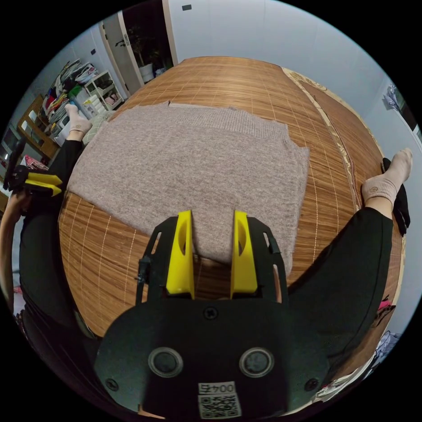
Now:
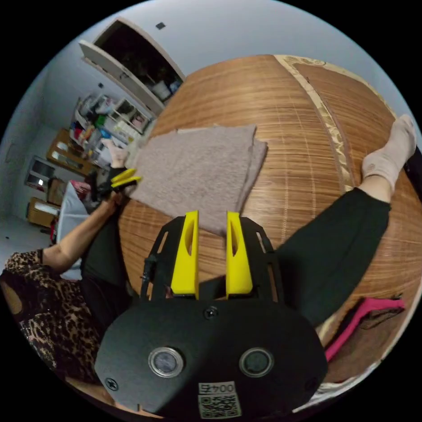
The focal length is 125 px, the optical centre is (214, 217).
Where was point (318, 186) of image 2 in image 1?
[339, 202]
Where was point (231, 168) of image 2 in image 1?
[252, 158]
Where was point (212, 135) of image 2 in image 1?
[220, 113]
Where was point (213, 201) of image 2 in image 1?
[227, 202]
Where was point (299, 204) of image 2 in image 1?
[327, 220]
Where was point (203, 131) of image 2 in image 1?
[205, 106]
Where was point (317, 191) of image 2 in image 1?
[339, 207]
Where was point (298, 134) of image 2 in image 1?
[317, 143]
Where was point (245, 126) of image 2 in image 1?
[261, 117]
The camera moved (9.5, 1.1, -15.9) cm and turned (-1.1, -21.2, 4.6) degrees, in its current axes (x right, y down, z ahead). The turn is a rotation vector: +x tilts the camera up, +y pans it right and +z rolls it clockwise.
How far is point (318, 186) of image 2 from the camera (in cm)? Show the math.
Match in image 1: (339, 202)
Lens distortion: too large to triangulate
Depth by eye ≈ 24.6 cm
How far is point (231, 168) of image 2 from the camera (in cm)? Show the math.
Match in image 1: (252, 158)
Lens distortion: too large to triangulate
Depth by eye ≈ 34.4 cm
